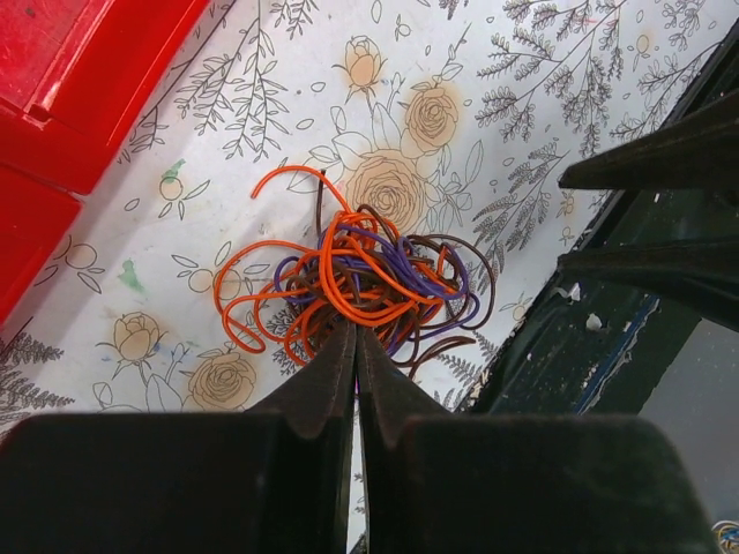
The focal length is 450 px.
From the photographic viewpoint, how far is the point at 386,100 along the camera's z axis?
19.1 centimetres

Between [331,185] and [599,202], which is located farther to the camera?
[599,202]

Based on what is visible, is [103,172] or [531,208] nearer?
[103,172]

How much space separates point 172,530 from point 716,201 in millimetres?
375

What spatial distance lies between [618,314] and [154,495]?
1.026 feet

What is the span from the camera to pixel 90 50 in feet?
0.36

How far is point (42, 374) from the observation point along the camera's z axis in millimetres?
162

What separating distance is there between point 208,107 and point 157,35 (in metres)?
0.04

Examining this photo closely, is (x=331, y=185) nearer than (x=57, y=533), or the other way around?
(x=57, y=533)

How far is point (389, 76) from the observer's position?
0.19m

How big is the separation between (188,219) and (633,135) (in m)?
0.24

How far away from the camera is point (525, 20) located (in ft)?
0.69

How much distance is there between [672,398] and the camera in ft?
1.08

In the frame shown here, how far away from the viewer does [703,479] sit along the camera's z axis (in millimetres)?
373

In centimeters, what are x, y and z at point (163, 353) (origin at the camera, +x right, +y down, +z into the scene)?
(-7.8, 2.9, 17.8)

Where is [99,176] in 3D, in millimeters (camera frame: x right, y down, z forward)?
(-75, -30, 128)

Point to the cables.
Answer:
(358, 271)

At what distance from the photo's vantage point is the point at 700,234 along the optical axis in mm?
301
